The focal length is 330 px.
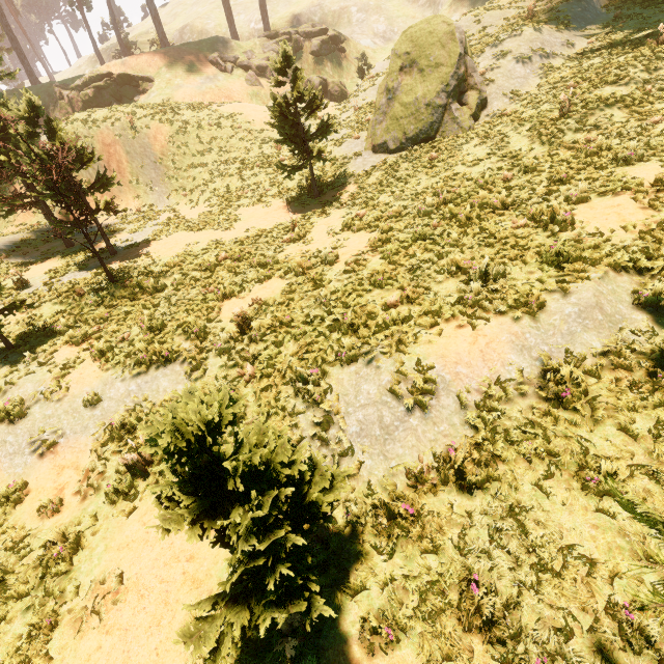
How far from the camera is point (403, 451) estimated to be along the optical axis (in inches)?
212

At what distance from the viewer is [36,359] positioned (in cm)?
953

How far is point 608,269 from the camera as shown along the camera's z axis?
604 centimetres

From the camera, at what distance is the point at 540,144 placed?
37.3 feet

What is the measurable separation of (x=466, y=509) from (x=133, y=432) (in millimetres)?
7195

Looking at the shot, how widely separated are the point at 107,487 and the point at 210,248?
9.92 m

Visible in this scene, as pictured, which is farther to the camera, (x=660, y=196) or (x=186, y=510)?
(x=660, y=196)

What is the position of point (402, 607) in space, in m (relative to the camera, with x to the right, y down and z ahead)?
(0.85, 3.35, 4.04)

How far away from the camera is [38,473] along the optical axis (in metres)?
7.40

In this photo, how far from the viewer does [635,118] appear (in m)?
10.6

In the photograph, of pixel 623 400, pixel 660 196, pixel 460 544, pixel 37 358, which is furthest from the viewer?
pixel 37 358

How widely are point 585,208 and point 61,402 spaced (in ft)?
45.0

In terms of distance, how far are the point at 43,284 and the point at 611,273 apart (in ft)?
60.3

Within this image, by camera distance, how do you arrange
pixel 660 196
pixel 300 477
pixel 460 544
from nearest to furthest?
1. pixel 300 477
2. pixel 460 544
3. pixel 660 196

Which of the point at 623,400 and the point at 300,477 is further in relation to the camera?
the point at 623,400

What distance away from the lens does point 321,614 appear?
166 inches

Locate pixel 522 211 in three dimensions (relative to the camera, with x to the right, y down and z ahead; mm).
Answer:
(5049, -3205, 8805)

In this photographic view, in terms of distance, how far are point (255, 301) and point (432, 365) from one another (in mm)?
5781

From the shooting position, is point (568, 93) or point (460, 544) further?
point (568, 93)

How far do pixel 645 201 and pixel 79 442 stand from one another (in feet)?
45.8

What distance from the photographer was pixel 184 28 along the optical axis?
1908 inches

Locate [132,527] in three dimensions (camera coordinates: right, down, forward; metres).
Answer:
(-3.65, 3.58, 6.07)

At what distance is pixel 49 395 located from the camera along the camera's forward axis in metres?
8.54
